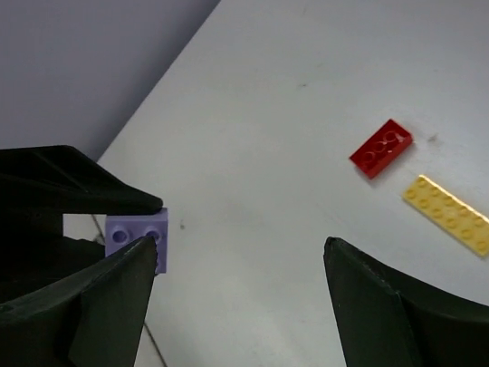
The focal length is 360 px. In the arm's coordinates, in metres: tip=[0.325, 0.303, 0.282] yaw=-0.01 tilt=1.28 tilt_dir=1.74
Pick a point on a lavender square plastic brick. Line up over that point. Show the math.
Lavender square plastic brick: pixel (124, 229)
Where the gripper would land: (381, 298)
Error right in the picture ≈ -0.062 m
Error up in the picture ≈ 0.013 m
Picture right, in the arm's axes = (cos(yaw), sin(yaw)) = (cos(-0.01), sin(-0.01)) = (1.000, -0.010)
Picture up, in the arm's axes = (-sin(yaw), cos(yaw)) = (0.010, 1.000)
Move = error right * picture right + error up * picture up = -0.062 * (1.000, -0.010) + 0.013 * (0.010, 1.000) = (-0.062, 0.014) m
New position = tip + move = (0.325, 0.303) + (-0.062, 0.014) = (0.263, 0.317) m
Distance to move = sqrt((-0.062)^2 + 0.014^2) = 0.064 m
Lined up before moving (within 0.02 m)? 0.064 >= 0.02, so no
